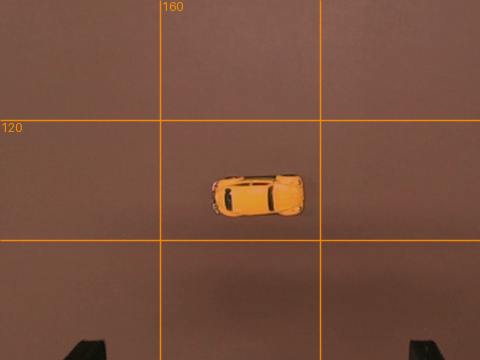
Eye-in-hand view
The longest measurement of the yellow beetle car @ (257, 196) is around 4.2 inches.
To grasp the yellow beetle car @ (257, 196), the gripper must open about 1.7 inches.
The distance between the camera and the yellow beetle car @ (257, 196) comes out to 23.3 inches.
